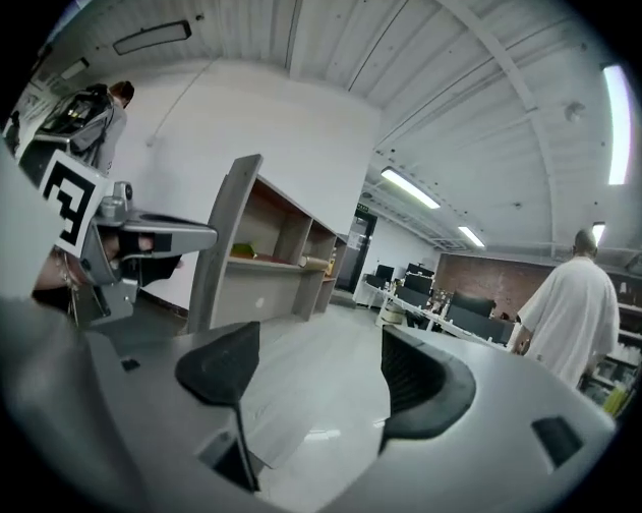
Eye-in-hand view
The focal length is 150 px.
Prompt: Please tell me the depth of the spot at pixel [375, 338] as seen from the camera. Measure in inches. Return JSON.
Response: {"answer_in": 35.9}

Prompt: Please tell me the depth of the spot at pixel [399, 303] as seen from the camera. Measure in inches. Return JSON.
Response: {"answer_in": 106.3}

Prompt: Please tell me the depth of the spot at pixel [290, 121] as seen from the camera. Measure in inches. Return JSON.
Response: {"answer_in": 39.7}

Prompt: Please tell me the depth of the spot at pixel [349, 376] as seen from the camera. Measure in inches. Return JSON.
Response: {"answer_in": 19.8}

